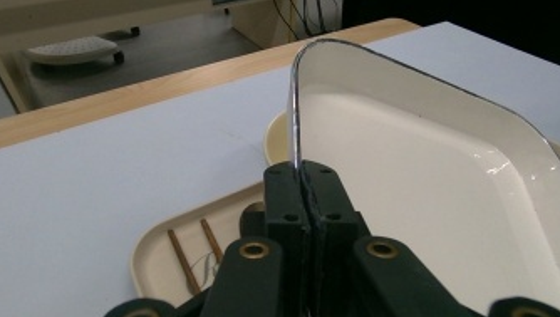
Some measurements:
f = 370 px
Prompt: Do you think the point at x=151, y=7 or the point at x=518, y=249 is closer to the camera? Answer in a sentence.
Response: The point at x=518, y=249 is nearer.

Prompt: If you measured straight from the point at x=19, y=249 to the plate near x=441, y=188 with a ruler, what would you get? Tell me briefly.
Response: Approximately 28.4 cm.

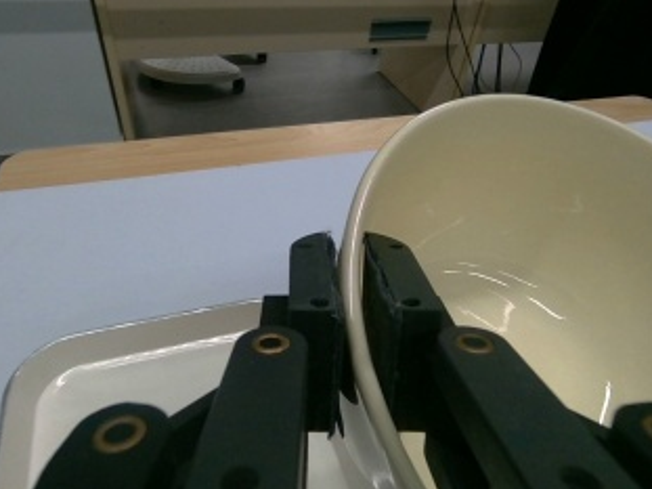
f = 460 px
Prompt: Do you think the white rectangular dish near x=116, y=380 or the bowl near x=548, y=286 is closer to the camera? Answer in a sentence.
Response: The bowl is nearer.

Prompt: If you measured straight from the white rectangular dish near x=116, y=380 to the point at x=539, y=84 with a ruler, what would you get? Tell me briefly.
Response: Approximately 158.0 cm.

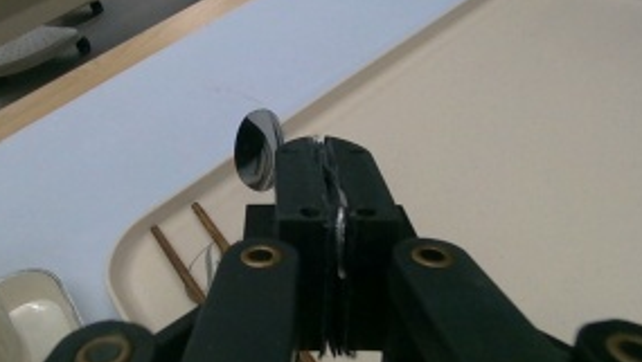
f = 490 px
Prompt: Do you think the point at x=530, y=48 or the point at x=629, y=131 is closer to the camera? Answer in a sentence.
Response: The point at x=629, y=131 is nearer.

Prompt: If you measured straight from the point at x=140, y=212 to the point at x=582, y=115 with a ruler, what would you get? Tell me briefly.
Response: Approximately 25.2 cm.

